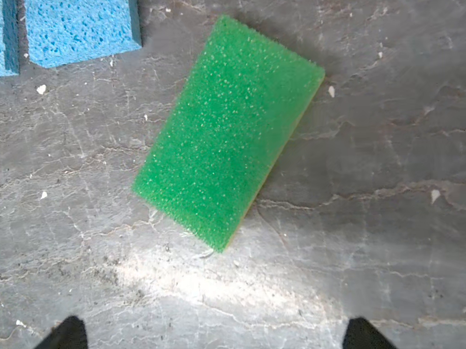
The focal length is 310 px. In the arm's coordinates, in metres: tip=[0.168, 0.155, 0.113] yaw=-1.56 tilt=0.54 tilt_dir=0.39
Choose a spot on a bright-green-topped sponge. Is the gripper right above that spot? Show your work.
Bright-green-topped sponge: pixel (227, 133)
Going straight down, the gripper lands at: (249, 242)
Gap right in the picture ≈ -0.010 m
Gap up in the picture ≈ 0.062 m
Picture right, in the arm's axes = (cos(yaw), sin(yaw)) = (cos(-1.56), sin(-1.56)) = (0.011, -1.000)
Picture up, in the arm's axes = (-sin(yaw), cos(yaw)) = (1.000, 0.011)
Move = gap right * picture right + gap up * picture up = -0.010 * (0.011, -1.000) + 0.062 * (1.000, 0.011) = (0.062, 0.011) m
Goal = tip + move = (0.168, 0.155) + (0.062, 0.011) = (0.230, 0.166) m
Length of the move = sqrt(0.062^2 + 0.011^2) = 0.063 m
Lined up (within 0.02 m)? 0.063 >= 0.02, so no
